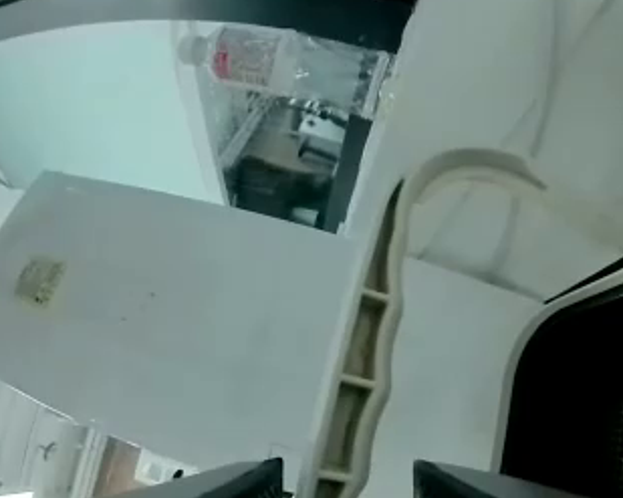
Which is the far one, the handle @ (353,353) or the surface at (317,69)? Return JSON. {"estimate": "surface at (317,69)"}
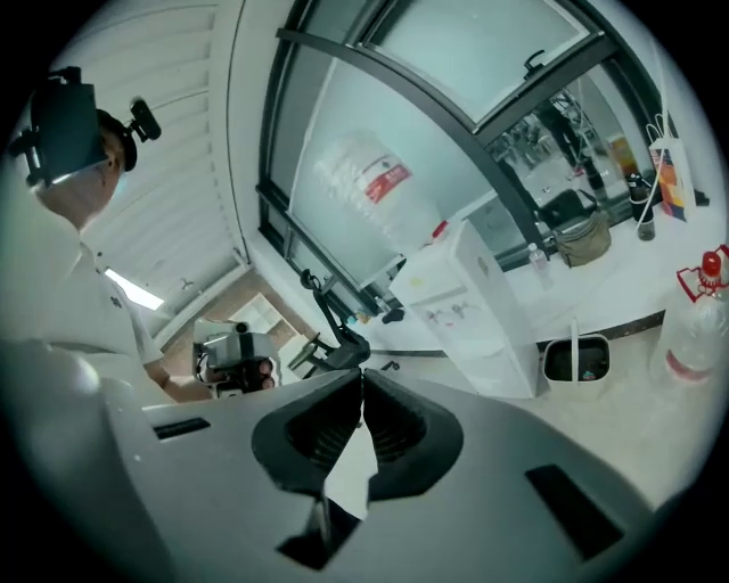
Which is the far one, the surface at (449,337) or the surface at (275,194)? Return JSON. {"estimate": "surface at (275,194)"}
